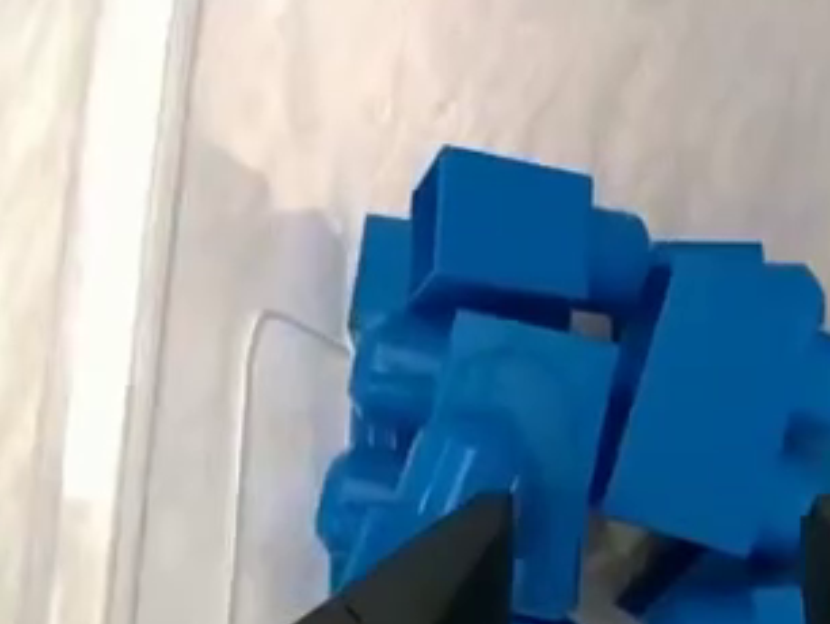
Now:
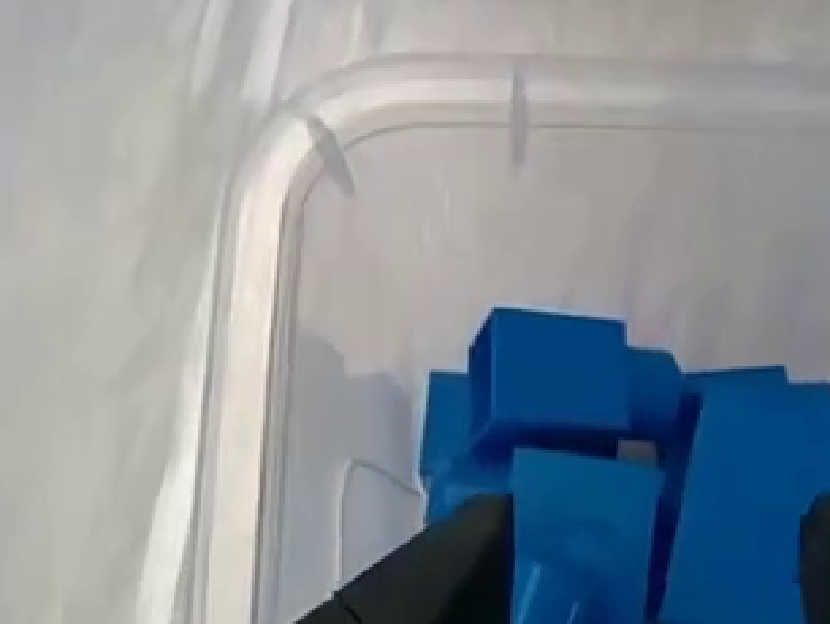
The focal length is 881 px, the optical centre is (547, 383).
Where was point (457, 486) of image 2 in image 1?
[388, 347]
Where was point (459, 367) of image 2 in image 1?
[400, 213]
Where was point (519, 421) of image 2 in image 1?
[464, 281]
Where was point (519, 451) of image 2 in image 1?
[462, 315]
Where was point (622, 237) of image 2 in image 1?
[596, 80]
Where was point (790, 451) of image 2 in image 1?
[762, 339]
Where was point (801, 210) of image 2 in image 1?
[797, 69]
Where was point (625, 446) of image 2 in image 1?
[578, 317]
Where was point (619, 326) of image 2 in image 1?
[587, 182]
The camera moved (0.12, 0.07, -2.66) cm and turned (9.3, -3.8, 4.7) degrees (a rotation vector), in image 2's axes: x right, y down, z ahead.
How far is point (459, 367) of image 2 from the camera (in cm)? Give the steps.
Same point in image 1: (400, 213)
Lens distortion: small
Without the rotation = (400, 213) rotated by (-9.3, 3.8, -4.7) degrees = (454, 369)
Shift in x = 454 - 459 = -5 px, too small to triangulate
Depth by eye ~ 30.0 cm
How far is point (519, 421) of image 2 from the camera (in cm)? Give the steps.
Same point in image 1: (464, 281)
Lens distortion: small
Without the rotation = (464, 281) rotated by (-9.3, 3.8, -4.7) degrees = (521, 429)
Shift in y = 429 - 421 = 8 px, too small to triangulate
Depth by eye ~ 22.2 cm
